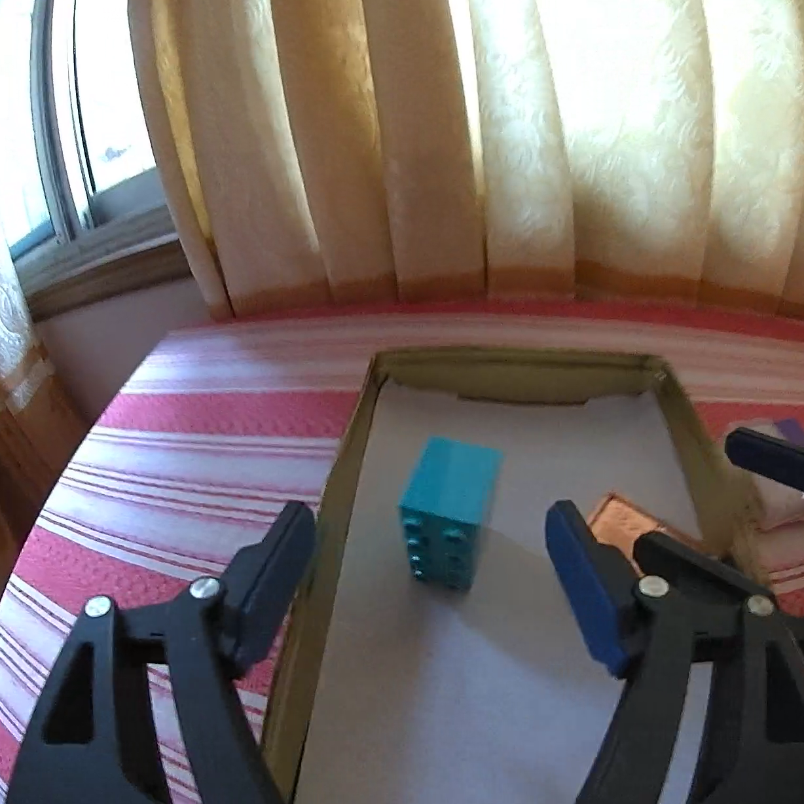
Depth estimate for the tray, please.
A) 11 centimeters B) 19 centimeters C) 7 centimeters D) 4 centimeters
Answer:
B
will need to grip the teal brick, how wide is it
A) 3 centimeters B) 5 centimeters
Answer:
A
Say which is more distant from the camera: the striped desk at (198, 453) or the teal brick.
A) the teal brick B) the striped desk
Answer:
B
